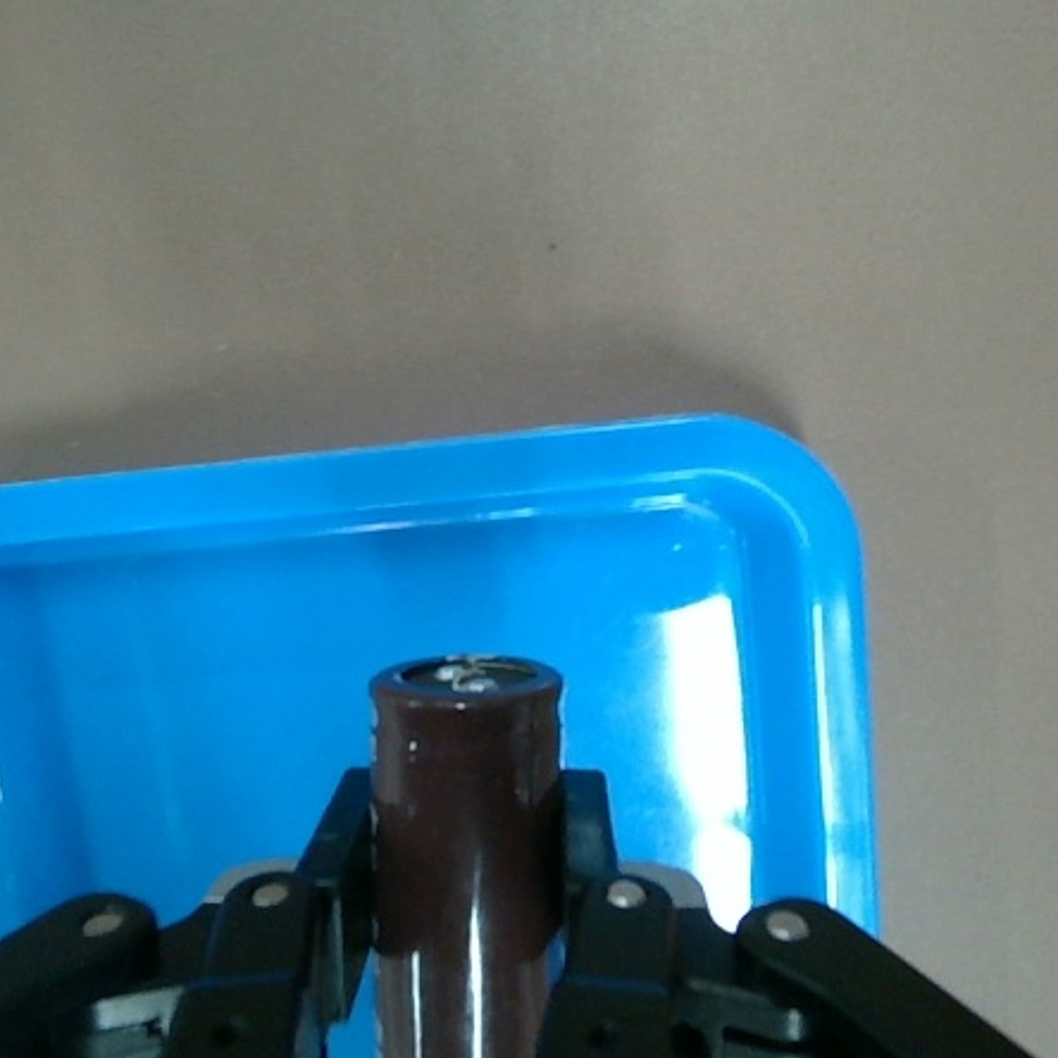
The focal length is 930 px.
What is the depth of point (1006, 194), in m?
0.222
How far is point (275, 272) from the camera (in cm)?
23.6
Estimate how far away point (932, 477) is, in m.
0.234
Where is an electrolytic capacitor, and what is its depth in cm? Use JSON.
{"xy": [461, 804], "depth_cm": 12.6}
